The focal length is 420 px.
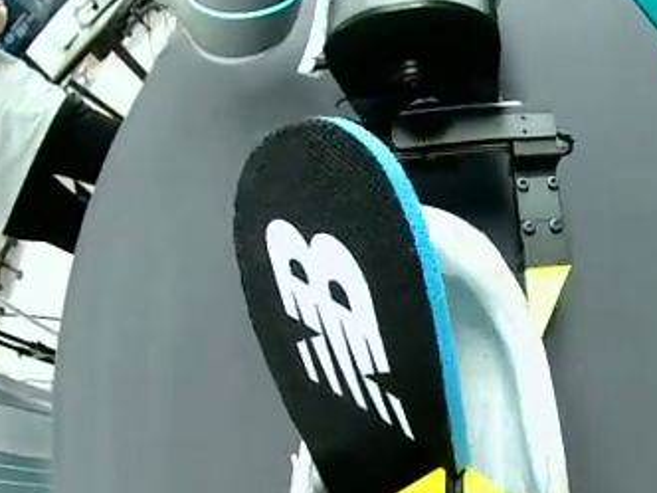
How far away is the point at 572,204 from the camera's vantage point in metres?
0.214

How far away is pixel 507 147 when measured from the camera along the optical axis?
6.78 inches

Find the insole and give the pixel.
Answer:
(341,315)

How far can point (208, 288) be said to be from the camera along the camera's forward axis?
31.2 centimetres

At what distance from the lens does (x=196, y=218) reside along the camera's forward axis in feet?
1.167

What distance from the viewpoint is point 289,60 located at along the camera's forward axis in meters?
0.414

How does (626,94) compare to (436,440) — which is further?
(626,94)

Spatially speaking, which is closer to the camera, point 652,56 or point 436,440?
point 436,440

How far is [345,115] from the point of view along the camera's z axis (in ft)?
1.080

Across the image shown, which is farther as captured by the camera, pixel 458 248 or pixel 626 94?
pixel 626 94

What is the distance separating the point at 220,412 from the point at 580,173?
280mm

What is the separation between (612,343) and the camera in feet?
0.560

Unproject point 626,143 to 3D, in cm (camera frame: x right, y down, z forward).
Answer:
(18.6, -7.7, 21.6)

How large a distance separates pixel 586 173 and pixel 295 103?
9.97 inches

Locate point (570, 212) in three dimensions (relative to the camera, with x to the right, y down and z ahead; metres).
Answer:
(0.138, -0.024, 0.213)

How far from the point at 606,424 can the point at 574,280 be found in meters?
0.081

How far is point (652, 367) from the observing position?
0.510 feet

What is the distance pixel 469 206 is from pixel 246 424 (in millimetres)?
196
